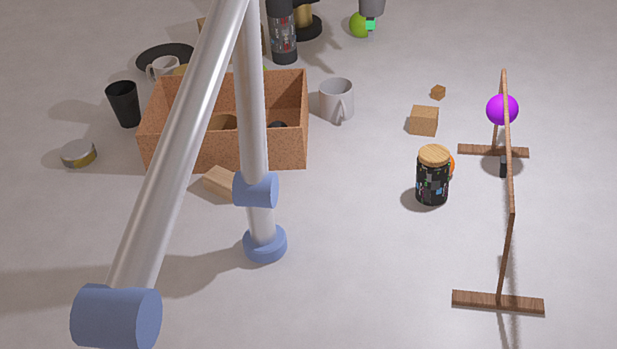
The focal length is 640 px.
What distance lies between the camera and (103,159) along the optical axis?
1583 mm

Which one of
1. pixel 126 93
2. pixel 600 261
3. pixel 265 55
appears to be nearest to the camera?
pixel 600 261

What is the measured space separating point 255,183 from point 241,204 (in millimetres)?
52

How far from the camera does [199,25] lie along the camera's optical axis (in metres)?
1.916

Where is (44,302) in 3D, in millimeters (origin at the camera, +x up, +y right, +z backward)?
(-250, -513, -1237)

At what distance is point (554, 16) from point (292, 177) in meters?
1.069

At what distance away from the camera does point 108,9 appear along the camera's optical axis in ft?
7.452

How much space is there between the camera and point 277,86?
64.87 inches

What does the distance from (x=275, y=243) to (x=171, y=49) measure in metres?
0.959

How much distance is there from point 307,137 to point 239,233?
0.349 m

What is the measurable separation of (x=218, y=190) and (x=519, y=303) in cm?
67.5

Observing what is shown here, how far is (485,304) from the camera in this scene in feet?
3.741

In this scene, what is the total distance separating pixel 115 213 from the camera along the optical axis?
4.671ft

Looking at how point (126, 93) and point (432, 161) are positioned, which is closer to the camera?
point (432, 161)

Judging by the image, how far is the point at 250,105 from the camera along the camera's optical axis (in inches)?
43.63

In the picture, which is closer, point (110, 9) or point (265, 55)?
point (265, 55)

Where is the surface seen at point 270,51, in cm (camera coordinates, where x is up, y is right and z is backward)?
(37.7, -11.7, -194.5)

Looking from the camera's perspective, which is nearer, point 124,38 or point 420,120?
point 420,120

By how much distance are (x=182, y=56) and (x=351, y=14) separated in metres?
0.571

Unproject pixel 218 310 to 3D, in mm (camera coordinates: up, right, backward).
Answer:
(-255, -168, -1190)

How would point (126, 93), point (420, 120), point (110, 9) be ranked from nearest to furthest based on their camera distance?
point (420, 120) < point (126, 93) < point (110, 9)

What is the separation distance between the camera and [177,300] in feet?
3.990

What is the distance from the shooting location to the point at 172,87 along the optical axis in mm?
1658
